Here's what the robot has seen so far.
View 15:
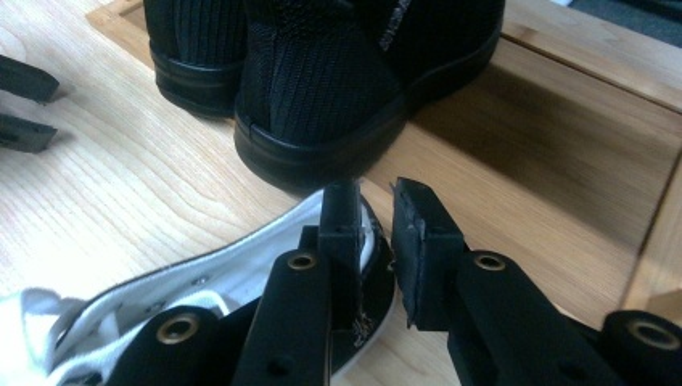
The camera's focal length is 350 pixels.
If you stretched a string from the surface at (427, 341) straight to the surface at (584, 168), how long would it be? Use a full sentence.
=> The distance separating the surface at (427, 341) and the surface at (584, 168) is roughly 157 millimetres.
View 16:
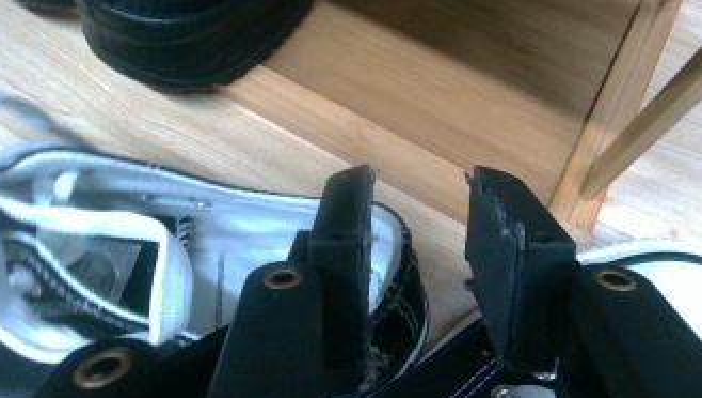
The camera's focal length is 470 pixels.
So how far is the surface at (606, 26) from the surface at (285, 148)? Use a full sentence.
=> The direct distance between the surface at (606, 26) and the surface at (285, 148) works out to 191 millimetres.
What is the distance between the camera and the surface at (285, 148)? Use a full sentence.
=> The range from the camera to the surface at (285, 148) is 222 millimetres.
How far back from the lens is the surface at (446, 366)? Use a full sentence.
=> The z-distance from the camera to the surface at (446, 366) is 135 millimetres.
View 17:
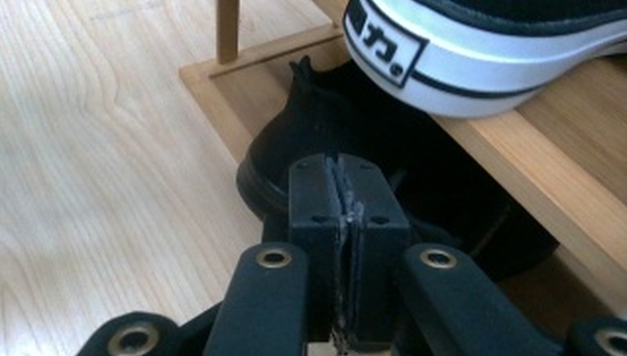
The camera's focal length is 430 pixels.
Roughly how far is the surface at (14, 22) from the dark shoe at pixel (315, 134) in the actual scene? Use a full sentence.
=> The 3D distance between the surface at (14, 22) and the dark shoe at pixel (315, 134) comes to 351 millimetres.
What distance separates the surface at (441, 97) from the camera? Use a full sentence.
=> The z-distance from the camera to the surface at (441, 97) is 134 millimetres.
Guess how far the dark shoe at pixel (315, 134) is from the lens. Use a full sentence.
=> Looking through the camera, the dark shoe at pixel (315, 134) is about 241 millimetres away.
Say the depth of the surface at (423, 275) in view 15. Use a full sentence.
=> The camera sees the surface at (423, 275) in view 15 at a depth of 80 millimetres.
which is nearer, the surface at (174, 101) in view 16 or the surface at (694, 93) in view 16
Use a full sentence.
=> Of the surface at (174, 101) in view 16 and the surface at (694, 93) in view 16, the camera is closer to the surface at (694, 93) in view 16.
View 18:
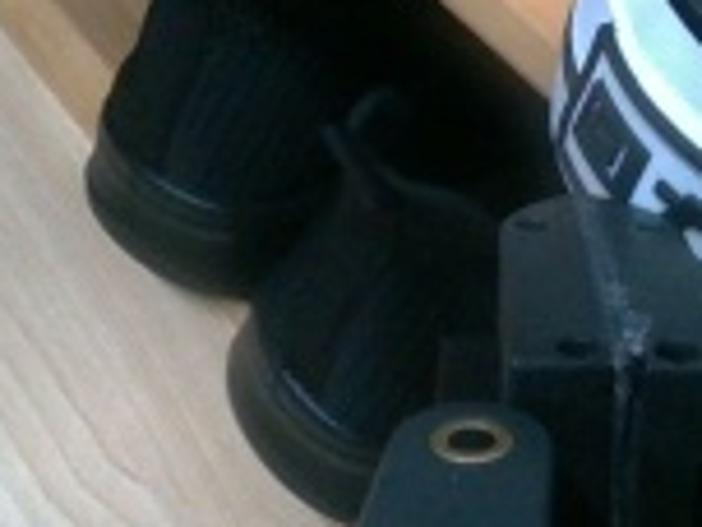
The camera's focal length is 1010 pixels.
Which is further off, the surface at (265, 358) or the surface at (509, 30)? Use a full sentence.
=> Between the surface at (265, 358) and the surface at (509, 30), the object deeper in the scene is the surface at (265, 358).
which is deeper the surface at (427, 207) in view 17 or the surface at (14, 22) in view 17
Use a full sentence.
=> In terms of distance to the camera, between the surface at (427, 207) in view 17 and the surface at (14, 22) in view 17 the larger belongs to the surface at (14, 22) in view 17.
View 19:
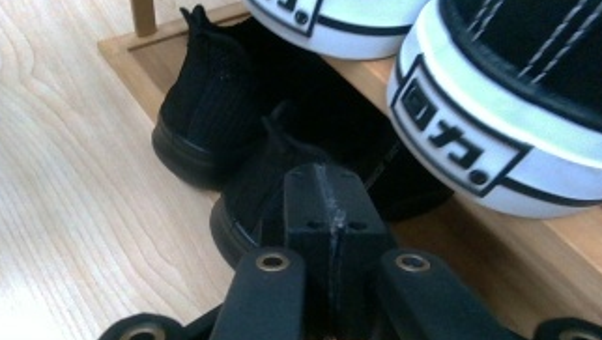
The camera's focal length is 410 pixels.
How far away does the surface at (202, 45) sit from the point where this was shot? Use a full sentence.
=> The surface at (202, 45) sits 224 millimetres from the camera.
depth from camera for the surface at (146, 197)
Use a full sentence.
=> The surface at (146, 197) appears at a camera distance of 296 millimetres.
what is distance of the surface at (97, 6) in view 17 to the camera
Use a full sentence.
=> Measured from the camera, the surface at (97, 6) in view 17 is 426 millimetres away.
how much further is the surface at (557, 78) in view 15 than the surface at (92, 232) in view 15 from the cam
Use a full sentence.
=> Relative to the surface at (92, 232) in view 15, the surface at (557, 78) in view 15 is further back by 60 millimetres.
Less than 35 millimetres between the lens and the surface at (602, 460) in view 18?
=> No
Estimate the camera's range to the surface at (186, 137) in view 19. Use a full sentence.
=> Relative to the camera, the surface at (186, 137) in view 19 sits at a depth of 265 millimetres.
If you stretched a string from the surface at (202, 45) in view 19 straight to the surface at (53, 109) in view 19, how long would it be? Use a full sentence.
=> In the real scene, the surface at (202, 45) in view 19 and the surface at (53, 109) in view 19 are separated by 182 millimetres, point to point.
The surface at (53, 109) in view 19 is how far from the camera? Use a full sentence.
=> The depth of the surface at (53, 109) in view 19 is 325 millimetres.
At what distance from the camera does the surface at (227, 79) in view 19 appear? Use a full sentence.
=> The surface at (227, 79) in view 19 has a depth from the camera of 235 millimetres.
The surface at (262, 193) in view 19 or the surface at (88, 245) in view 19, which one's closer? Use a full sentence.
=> Depth-wise, of the surface at (88, 245) in view 19 and the surface at (262, 193) in view 19, the nearer is the surface at (262, 193) in view 19.
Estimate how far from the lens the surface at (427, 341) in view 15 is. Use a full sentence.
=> From the look of it, the surface at (427, 341) in view 15 is 181 millimetres from the camera.
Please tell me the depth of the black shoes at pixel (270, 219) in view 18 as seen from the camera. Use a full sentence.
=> The black shoes at pixel (270, 219) in view 18 appears at a camera distance of 293 millimetres.
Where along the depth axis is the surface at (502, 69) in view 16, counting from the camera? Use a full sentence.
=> In camera coordinates, the surface at (502, 69) in view 16 has a depth of 237 millimetres.
